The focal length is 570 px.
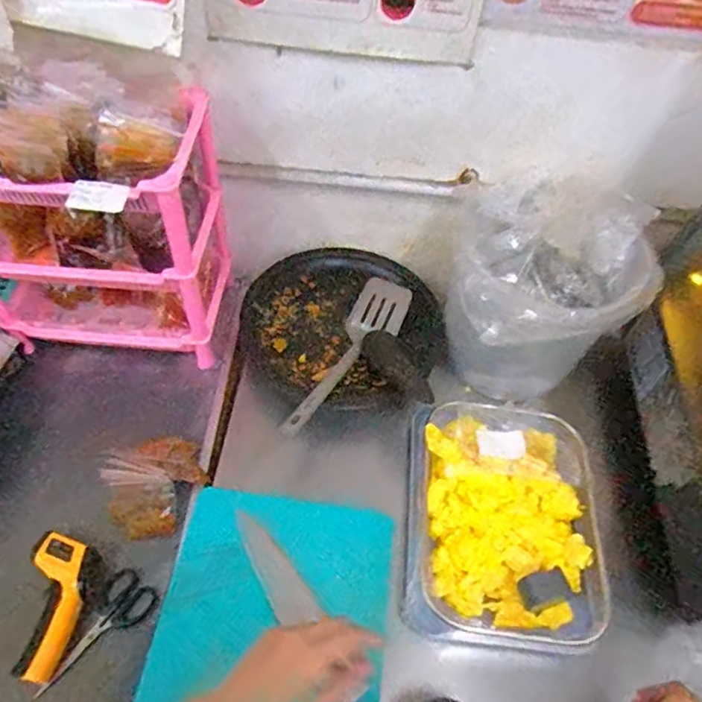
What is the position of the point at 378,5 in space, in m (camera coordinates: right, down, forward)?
(0.030, -0.375, 0.618)

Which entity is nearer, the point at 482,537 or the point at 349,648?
the point at 349,648

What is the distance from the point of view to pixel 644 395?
29.59 inches

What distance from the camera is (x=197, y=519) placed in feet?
2.18

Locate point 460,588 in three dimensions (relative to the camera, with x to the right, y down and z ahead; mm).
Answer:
(121, 264, 633)

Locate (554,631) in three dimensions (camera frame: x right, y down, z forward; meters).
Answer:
(0.217, 0.300, 0.609)

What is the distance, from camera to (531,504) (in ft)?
2.20

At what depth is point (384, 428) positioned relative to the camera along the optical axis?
31.09 inches

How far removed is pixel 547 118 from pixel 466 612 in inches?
23.23

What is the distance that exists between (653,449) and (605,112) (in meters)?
0.42

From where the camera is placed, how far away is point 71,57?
606 mm

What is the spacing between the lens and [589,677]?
614mm

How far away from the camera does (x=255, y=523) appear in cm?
67.5

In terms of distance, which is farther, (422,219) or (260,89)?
(422,219)

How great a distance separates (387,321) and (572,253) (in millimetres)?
261

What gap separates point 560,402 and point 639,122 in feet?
1.34

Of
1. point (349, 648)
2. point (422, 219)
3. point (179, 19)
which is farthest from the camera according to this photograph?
point (422, 219)

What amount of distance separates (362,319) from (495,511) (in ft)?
1.06

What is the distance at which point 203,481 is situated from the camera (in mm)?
711

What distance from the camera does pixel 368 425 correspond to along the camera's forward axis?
2.584 feet

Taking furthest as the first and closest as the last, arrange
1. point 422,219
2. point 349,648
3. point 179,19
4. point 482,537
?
point 422,219, point 482,537, point 179,19, point 349,648

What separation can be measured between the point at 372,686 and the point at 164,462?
13.48 inches
